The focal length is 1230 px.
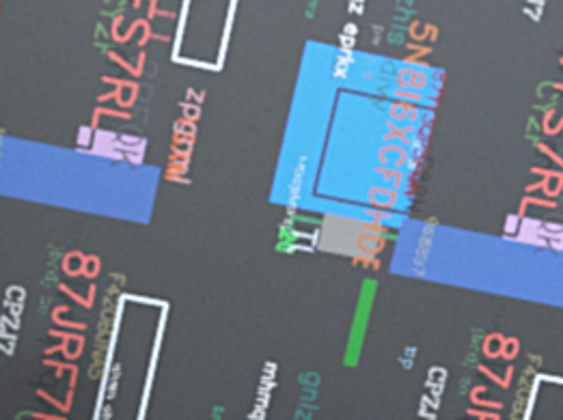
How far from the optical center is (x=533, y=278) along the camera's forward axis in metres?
0.215

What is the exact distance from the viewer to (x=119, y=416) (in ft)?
0.699

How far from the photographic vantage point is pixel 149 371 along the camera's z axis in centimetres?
21.2

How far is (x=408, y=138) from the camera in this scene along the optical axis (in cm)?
20.7

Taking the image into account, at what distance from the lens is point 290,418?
21.6 cm

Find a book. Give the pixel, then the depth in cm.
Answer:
(59, 210), 20.3 cm

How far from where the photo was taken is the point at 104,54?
198mm

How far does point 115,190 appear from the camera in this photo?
20.4 cm
